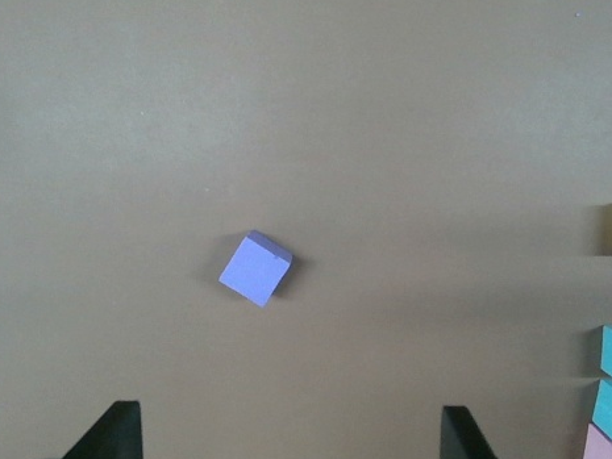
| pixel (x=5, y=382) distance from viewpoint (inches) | 25.9 |
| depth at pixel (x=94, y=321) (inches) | 25.3 |
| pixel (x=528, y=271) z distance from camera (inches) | 24.3 |
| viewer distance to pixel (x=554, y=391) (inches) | 25.1 |
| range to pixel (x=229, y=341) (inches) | 25.2 |
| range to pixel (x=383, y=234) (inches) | 24.3 |
